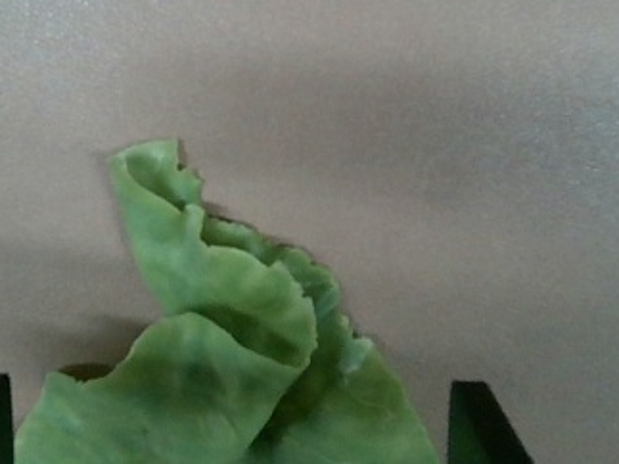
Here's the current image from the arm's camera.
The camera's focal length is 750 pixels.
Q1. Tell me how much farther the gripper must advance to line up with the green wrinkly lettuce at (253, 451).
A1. ~20 mm

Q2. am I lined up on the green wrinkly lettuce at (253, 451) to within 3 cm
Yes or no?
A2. Yes

